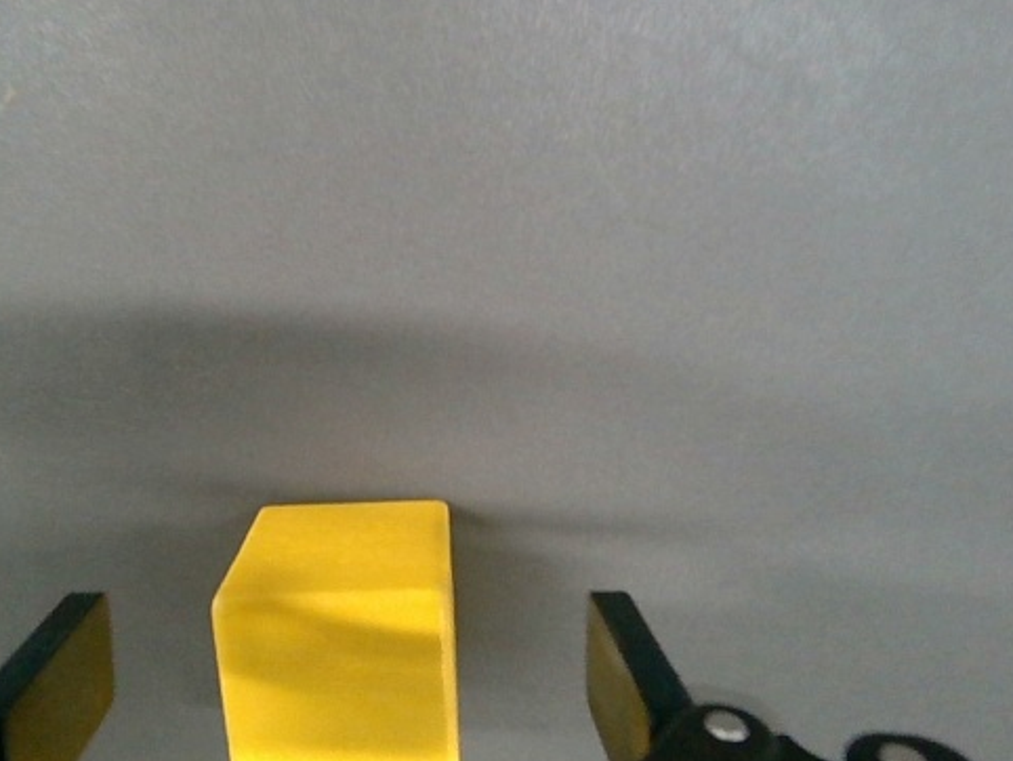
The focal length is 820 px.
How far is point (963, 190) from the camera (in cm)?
19.1
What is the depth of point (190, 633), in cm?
22.2
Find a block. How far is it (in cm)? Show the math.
Position in the image: (339, 709)
Edges: (216, 655), (458, 647)
Span in the image = sqrt((458 - 216)^2 + (655 - 647)^2) = 242 px
Real span: about 4.9 cm
Depth = focal length * real span / span in the image = 820 * 4.9 / 242 = 16.6 cm
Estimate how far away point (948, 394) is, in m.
0.200
